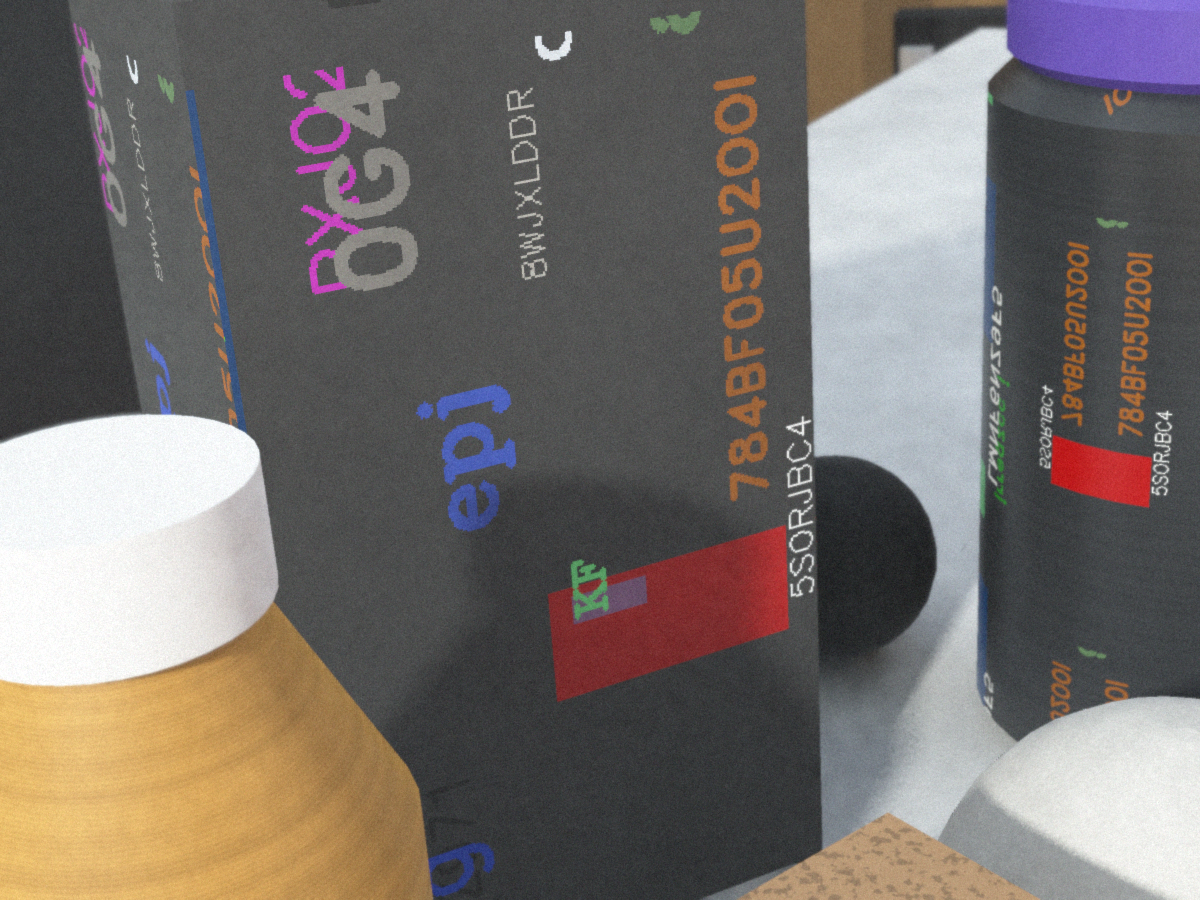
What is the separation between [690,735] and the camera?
0.972 ft

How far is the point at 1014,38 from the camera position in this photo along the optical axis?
301mm

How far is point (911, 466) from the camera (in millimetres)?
471

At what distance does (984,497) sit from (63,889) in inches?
8.54

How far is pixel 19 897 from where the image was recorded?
158 mm

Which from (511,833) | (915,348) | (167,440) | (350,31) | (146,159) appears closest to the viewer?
(167,440)

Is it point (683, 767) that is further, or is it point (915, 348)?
point (915, 348)

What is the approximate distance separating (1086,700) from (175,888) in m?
0.20

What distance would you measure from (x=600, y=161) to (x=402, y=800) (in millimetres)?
109

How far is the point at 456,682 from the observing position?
272 mm

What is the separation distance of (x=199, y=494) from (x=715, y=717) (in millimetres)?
154

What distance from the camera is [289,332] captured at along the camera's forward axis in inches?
9.50

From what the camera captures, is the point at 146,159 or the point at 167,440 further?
the point at 146,159

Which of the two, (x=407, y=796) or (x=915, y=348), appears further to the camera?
(x=915, y=348)

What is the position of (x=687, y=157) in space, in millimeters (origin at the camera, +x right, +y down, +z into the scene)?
(13, -42, 260)

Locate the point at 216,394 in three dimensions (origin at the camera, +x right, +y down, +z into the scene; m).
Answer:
(-0.053, -0.008, 0.250)

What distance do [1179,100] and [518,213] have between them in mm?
106

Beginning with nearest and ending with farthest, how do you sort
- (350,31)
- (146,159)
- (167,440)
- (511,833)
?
(167,440) < (350,31) < (146,159) < (511,833)

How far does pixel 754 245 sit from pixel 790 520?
47mm

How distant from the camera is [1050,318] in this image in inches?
11.82

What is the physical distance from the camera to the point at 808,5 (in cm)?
284.1

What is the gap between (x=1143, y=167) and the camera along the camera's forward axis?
27.9 cm

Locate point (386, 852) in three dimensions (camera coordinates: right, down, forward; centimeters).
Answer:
(-2.0, 3.8, 17.1)
